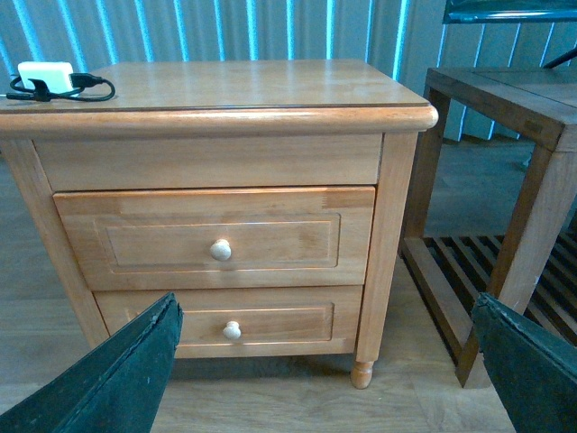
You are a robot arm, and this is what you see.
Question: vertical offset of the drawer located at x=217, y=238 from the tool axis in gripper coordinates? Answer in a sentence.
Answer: Move 0.165 m down.

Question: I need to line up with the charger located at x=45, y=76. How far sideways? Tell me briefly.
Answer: About 0.268 m to the left.

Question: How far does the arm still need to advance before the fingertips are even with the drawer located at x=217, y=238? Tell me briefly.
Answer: About 0.288 m.

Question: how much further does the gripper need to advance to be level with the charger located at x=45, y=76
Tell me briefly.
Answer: 0.328 m more.

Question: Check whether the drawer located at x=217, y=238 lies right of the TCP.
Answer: No.

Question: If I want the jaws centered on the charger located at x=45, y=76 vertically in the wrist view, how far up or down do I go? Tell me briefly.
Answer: Should be 0.014 m up.

